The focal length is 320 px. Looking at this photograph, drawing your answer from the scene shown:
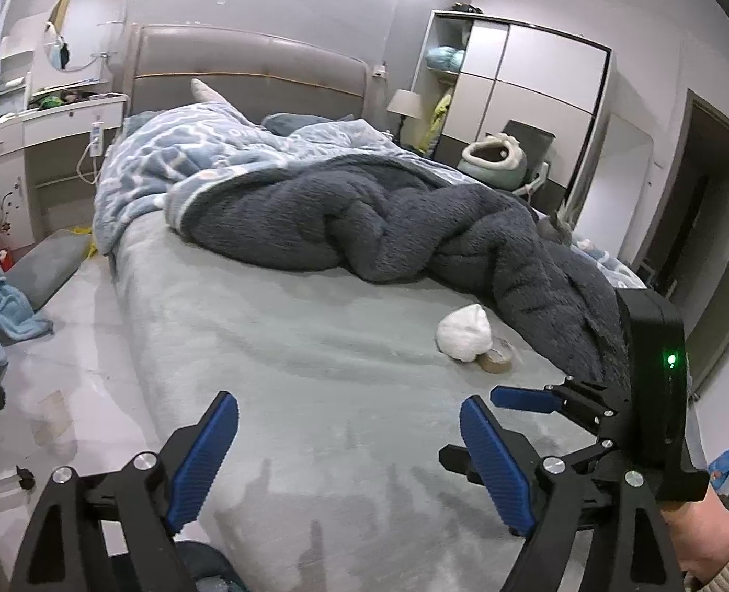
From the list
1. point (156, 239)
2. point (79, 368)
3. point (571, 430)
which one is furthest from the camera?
point (79, 368)

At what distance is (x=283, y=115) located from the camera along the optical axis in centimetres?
152.7

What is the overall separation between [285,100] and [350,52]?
70.7cm

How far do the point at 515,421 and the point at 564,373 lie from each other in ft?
0.527

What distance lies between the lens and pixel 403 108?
2.162 m

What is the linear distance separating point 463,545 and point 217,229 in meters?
0.447

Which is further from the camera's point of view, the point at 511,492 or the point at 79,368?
the point at 79,368

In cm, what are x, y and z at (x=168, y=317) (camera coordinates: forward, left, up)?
(31.6, 22.2, -2.3)

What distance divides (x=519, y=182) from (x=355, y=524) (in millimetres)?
2013

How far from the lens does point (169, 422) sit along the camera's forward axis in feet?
0.848

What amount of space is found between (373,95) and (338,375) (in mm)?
2293

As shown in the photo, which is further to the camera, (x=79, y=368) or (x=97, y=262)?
(x=97, y=262)

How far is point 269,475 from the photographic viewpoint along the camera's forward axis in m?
0.204

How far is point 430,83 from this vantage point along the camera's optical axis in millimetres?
2351

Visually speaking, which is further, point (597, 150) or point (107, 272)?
point (597, 150)

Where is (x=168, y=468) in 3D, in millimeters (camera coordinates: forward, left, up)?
(67, 53, -47)

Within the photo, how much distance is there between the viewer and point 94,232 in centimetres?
57.9

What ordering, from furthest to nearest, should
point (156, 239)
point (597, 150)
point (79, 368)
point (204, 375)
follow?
point (597, 150), point (79, 368), point (156, 239), point (204, 375)

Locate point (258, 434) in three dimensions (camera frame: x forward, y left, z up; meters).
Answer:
(0.228, 0.084, -0.110)

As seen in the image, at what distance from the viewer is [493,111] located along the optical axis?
194.5cm

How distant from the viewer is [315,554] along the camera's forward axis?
0.161 meters

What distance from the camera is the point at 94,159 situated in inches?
35.58

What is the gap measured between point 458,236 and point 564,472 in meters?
0.430
